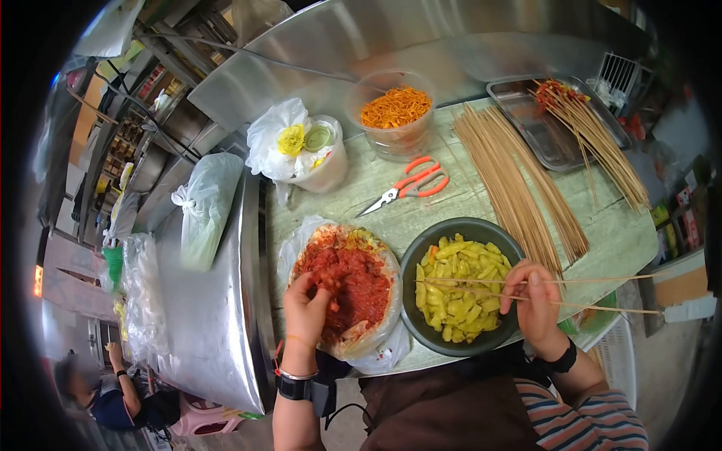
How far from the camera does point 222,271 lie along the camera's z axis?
1.332ft

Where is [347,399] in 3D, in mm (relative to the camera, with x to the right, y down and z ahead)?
(-117, 752, 889)

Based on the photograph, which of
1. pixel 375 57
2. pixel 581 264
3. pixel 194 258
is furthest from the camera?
pixel 375 57

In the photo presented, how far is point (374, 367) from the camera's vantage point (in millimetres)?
360

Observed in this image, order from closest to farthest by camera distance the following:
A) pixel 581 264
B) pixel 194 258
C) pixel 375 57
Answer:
pixel 581 264
pixel 194 258
pixel 375 57

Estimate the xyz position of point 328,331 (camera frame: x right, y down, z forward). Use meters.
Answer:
(-0.077, 0.164, 0.381)

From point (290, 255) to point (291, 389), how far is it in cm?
26.9

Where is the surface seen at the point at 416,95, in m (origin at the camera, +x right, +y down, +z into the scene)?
(0.088, -0.284, 0.391)

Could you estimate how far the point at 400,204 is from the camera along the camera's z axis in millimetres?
456

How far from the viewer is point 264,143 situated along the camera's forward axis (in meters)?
0.406

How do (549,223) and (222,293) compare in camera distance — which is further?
(222,293)

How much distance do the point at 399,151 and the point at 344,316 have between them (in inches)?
13.92

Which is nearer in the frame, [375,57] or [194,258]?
[194,258]

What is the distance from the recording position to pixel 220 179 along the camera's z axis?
0.400 m

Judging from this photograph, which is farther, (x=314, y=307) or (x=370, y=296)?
(x=370, y=296)

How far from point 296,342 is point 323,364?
0.120 meters

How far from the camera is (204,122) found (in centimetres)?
41.6

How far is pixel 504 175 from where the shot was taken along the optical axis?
15.78 inches

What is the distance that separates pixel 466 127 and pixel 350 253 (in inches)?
15.03

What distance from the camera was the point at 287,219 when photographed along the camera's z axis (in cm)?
54.2

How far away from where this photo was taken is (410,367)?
360 mm

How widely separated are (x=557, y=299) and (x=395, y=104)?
42.9 cm

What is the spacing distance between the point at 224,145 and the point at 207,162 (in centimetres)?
10.8
